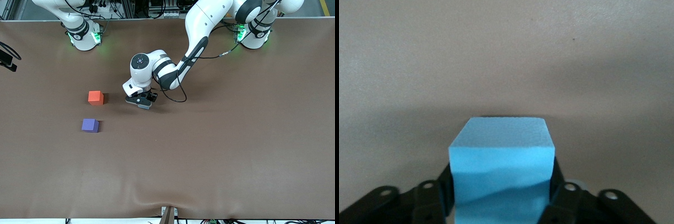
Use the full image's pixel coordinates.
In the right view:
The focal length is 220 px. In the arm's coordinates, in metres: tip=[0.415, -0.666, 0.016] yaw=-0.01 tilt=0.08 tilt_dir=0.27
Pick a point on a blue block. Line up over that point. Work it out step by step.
Blue block: at (500, 148)
Spot straight below the gripper: (505, 174)
Error right in the picture ≈ -0.002 m
Error up in the picture ≈ 0.034 m
Picture right, in the arm's axes = (cos(yaw), sin(yaw)) = (cos(-0.01), sin(-0.01)) = (1.000, -0.010)
Picture up, in the arm's axes = (-sin(yaw), cos(yaw)) = (0.010, 1.000)
Move = error right · picture right + error up · picture up = -0.002 · (1.000, -0.010) + 0.034 · (0.010, 1.000) = (-0.002, 0.034) m
Goal = tip + move = (0.415, -0.666) + (-0.002, 0.034) = (0.413, -0.632) m
Length of the move = √((-0.002)² + 0.034²) = 0.034 m
Lined up already (within 0.02 m)? 0.034 ≥ 0.02, so no
